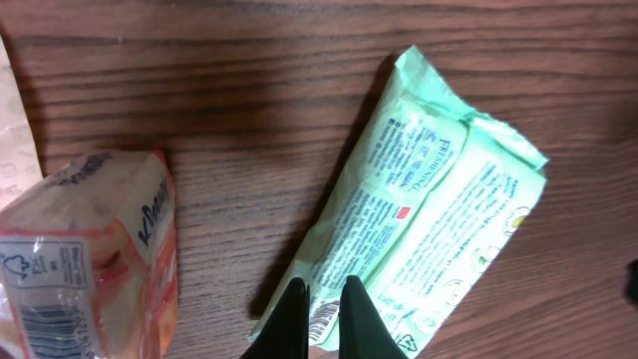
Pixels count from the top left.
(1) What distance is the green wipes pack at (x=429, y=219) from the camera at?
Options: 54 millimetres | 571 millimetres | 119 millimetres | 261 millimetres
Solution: 119 millimetres
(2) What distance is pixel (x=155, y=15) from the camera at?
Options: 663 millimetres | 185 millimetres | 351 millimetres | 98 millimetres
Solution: 98 millimetres
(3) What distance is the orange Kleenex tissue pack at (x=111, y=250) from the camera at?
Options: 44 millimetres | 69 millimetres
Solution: 69 millimetres
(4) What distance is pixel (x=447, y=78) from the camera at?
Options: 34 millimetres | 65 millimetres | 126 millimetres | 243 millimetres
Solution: 126 millimetres
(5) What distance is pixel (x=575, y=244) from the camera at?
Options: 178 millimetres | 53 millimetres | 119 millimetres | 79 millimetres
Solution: 178 millimetres
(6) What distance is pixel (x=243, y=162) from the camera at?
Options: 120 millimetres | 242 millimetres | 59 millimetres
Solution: 120 millimetres
